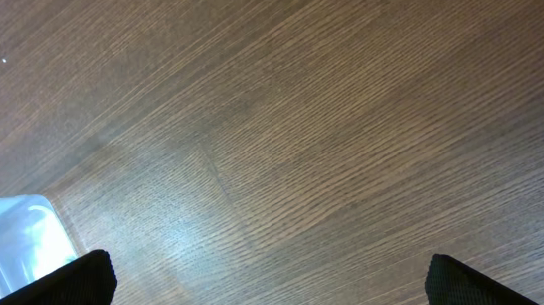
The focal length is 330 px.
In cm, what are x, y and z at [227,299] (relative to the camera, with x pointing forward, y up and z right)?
(25.9, -11.8, -3.6)

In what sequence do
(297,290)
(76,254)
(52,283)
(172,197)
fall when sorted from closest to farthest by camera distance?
1. (52,283)
2. (297,290)
3. (172,197)
4. (76,254)

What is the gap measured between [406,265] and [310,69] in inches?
6.07

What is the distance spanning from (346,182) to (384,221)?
37mm

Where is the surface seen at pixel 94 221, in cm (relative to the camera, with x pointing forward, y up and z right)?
(28.8, -6.2, -15.9)

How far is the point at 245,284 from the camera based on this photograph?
10.04 inches

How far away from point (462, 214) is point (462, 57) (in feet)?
0.342

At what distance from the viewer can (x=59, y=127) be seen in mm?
293

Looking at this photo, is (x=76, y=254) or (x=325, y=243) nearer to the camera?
(x=325, y=243)

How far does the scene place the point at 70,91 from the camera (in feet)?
0.949

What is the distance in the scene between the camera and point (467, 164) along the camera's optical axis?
213 mm

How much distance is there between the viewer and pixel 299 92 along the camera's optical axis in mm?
238

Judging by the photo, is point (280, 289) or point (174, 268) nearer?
point (280, 289)

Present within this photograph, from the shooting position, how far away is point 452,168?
0.707 feet

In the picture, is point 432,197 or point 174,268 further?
point 174,268

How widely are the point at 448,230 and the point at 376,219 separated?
0.047 m

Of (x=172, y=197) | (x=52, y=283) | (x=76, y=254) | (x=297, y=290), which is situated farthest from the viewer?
(x=76, y=254)

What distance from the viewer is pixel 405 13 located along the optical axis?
21.8cm

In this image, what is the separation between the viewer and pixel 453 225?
0.217 meters

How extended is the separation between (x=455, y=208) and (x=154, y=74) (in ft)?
0.816

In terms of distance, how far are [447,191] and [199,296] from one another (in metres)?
0.206

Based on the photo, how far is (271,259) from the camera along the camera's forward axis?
24.9cm

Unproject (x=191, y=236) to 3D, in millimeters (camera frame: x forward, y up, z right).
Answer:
(265, -69, -66)
